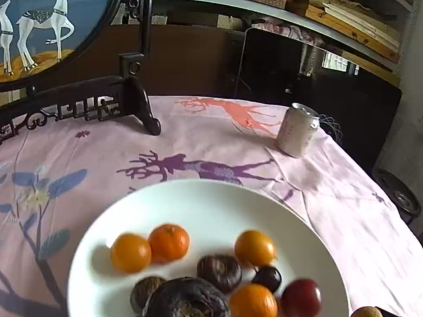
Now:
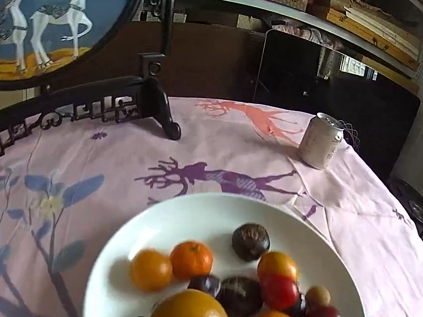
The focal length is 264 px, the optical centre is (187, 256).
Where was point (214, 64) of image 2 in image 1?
[195, 64]
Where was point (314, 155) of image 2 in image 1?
[291, 144]
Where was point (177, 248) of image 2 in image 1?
[154, 231]
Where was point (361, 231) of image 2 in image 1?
[340, 213]
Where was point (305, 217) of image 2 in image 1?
[282, 200]
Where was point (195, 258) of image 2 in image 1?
[171, 239]
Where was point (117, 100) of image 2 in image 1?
[100, 99]
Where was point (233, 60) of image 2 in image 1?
[213, 59]
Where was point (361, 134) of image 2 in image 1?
[344, 128]
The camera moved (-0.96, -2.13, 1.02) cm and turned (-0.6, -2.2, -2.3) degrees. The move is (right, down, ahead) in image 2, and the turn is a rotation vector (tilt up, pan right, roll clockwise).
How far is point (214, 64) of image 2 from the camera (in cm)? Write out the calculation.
Match in image 1: (195, 64)
Lens distortion: too large to triangulate
Estimated depth ≈ 84.6 cm
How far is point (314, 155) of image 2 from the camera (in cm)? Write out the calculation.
Match in image 1: (291, 144)
Lens distortion: too large to triangulate
Estimated depth ≈ 39.1 cm
